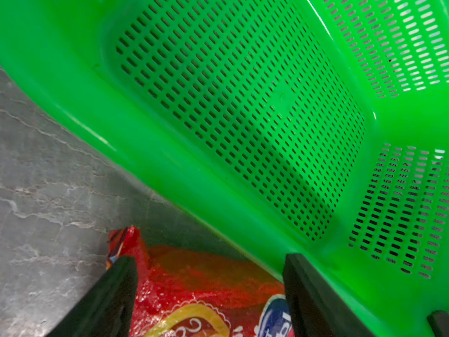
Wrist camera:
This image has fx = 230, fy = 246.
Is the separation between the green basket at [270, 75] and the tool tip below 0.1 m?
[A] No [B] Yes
A
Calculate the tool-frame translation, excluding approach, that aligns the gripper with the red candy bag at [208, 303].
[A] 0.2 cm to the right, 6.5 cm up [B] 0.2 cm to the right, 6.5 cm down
B
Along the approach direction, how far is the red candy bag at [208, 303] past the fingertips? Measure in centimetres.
2.4 cm.
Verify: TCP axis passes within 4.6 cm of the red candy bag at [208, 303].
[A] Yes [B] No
B
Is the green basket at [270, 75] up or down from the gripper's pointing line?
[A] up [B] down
A
